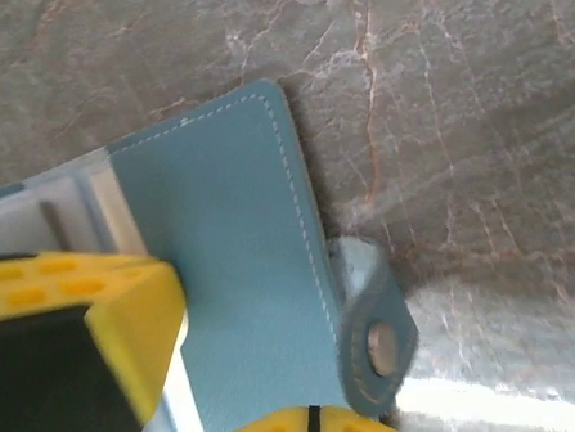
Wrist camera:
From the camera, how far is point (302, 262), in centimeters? ~12.9 centimeters.
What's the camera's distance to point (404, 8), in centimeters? ~10.8 centimeters.
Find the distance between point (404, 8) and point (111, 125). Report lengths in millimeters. ~90 millimeters.
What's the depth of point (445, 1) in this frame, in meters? ~0.104 meters.
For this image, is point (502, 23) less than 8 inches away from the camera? Yes.
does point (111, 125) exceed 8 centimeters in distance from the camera Yes.
